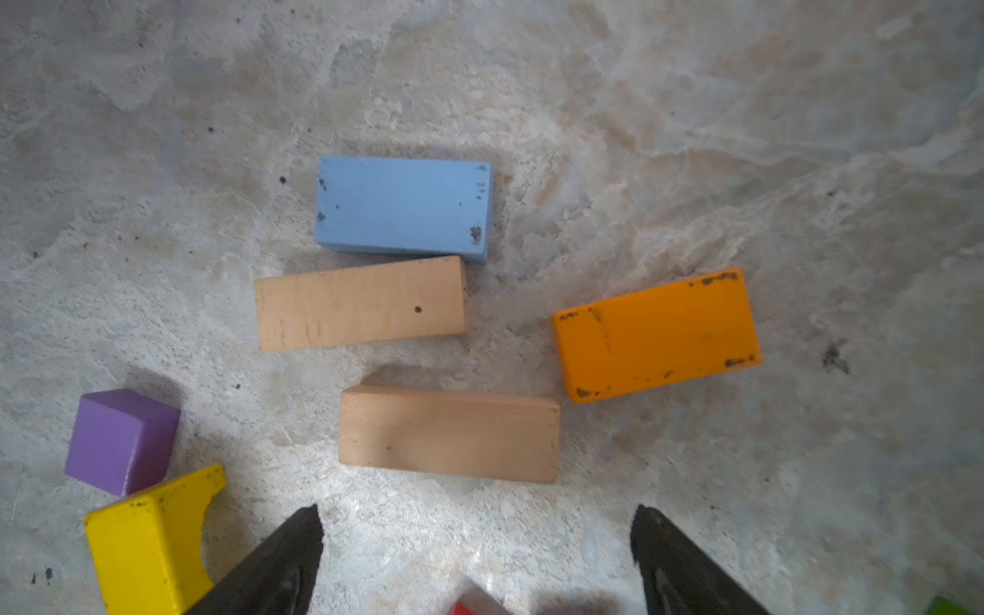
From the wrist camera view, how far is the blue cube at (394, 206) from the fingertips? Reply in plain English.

The gap is 97 mm.

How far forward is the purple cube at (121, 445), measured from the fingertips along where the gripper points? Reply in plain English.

Approximately 38 mm.

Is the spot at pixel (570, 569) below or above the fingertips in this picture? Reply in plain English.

In the picture, the spot at pixel (570, 569) is below the fingertips.

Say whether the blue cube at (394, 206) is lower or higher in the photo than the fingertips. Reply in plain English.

The blue cube at (394, 206) is higher in the photo.

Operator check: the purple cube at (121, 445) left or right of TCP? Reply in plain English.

Left, no doubt.

